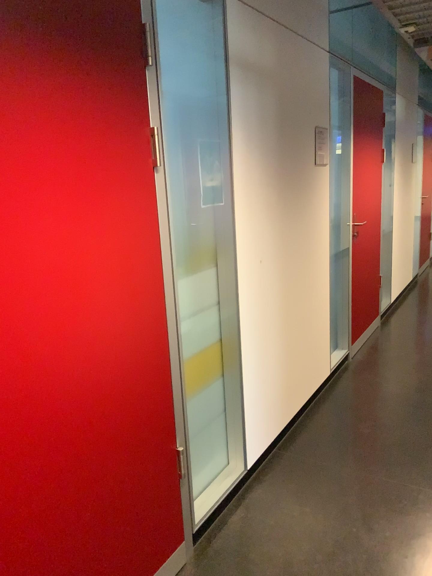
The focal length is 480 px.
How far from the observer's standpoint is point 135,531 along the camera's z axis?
1.59 metres

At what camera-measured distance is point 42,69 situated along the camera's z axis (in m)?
1.16

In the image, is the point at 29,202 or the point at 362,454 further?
the point at 362,454

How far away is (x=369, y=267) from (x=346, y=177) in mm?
909

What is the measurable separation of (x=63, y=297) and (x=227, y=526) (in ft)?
4.36

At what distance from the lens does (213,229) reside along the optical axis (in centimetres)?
206

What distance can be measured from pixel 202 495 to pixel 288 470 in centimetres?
54

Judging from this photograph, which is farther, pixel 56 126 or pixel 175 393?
pixel 175 393

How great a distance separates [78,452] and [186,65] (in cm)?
150

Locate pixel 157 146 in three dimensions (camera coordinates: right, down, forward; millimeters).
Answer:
(-185, -435, 1538)

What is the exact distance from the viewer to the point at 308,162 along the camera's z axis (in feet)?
9.03

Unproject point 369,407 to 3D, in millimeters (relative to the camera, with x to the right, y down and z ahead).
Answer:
(955, 779, 2969)

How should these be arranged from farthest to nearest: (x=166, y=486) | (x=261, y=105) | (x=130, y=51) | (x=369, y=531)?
1. (x=261, y=105)
2. (x=369, y=531)
3. (x=166, y=486)
4. (x=130, y=51)

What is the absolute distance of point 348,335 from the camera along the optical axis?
3686mm

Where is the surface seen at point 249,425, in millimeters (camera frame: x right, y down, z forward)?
(167, 692, 2307)

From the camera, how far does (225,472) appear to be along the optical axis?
2.25m

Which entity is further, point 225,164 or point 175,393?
point 225,164

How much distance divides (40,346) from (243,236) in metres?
1.14

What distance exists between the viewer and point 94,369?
139 cm

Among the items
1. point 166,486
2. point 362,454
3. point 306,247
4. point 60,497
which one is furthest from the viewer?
point 306,247

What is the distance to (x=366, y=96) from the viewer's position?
12.2 feet

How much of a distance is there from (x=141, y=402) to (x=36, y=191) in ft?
2.53

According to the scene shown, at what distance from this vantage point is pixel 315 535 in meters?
1.94
